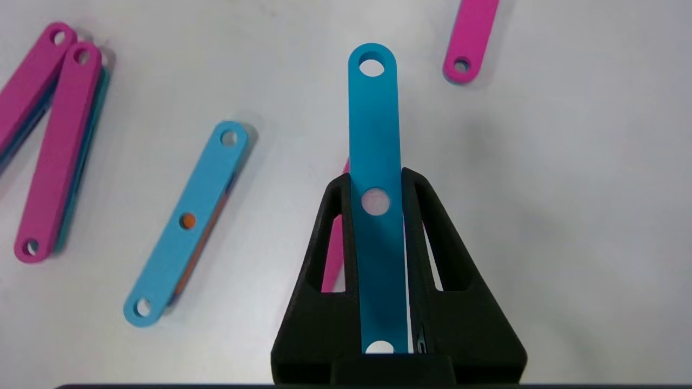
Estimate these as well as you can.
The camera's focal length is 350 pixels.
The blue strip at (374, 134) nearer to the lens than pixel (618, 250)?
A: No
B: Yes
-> B
